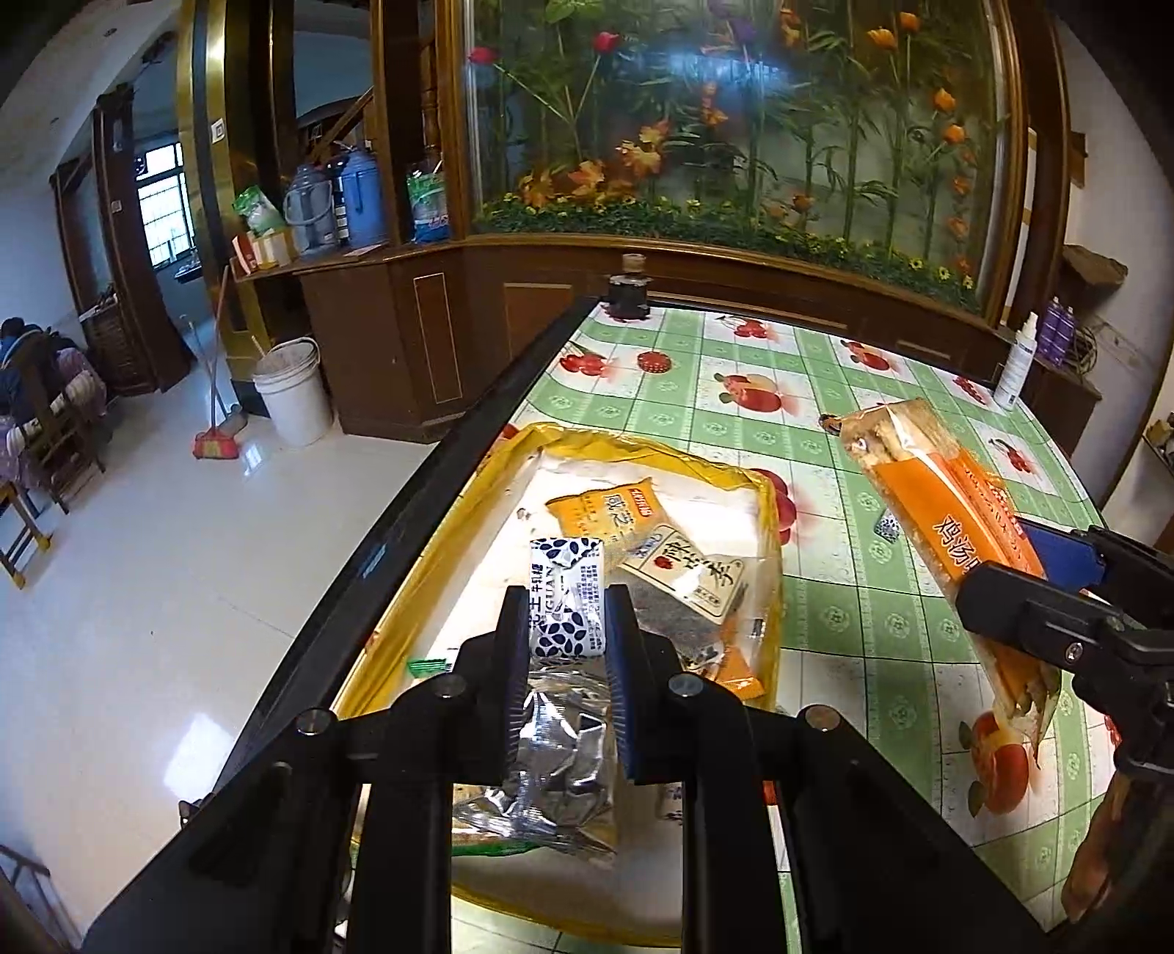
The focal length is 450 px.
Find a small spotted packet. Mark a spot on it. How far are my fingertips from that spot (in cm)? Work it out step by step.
Where the fingertips would meet: at (564, 599), depth ≈ 13.1 cm
Small spotted packet: at (564, 564), depth ≈ 11.9 cm
Ahead = object depth − fingertip depth = 11.9 − 13.1 = -1.2 cm
Right of the fingertips ≈ 0.0 cm
Down from the fingertips ≈ -1.3 cm
Distance = √(ahead² + right² + down²) = √((-1.2)² + 0.0² + (-1.3)²) = 1.8 cm
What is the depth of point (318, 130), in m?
1.320
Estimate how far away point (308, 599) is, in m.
1.138
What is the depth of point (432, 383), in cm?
154.3
